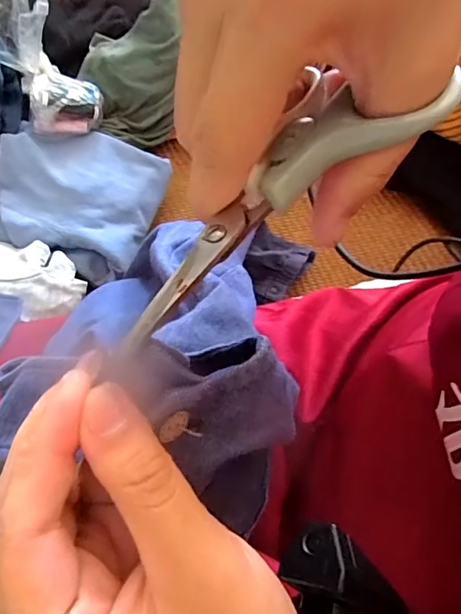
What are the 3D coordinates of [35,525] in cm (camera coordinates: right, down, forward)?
(-4.6, 5.2, 10.6)

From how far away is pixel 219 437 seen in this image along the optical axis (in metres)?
0.15

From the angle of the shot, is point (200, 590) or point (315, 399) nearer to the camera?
point (200, 590)

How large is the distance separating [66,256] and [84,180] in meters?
0.08

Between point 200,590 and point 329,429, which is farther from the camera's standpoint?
point 329,429

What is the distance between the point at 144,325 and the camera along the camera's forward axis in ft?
0.42

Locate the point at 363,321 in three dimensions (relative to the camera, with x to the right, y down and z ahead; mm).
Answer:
(104, 13, 399)

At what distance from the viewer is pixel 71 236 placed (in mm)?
461

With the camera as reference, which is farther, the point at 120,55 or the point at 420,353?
the point at 120,55

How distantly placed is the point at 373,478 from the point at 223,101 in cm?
28.6

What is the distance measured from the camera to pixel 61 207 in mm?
463

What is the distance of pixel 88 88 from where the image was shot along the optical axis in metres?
0.48

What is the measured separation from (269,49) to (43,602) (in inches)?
5.32

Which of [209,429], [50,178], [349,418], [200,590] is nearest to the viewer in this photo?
[200,590]

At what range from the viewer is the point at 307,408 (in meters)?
0.36

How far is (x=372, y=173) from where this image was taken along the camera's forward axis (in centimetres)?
14.9

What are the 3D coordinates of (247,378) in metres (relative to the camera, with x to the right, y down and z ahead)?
(0.005, 0.023, 0.149)

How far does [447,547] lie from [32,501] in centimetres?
26.3

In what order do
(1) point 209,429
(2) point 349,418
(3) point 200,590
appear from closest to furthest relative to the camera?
1. (3) point 200,590
2. (1) point 209,429
3. (2) point 349,418

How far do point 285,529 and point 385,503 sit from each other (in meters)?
0.09

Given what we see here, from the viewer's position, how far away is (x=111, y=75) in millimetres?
505

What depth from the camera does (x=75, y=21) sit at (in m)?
0.53

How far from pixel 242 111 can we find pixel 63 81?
1.427ft
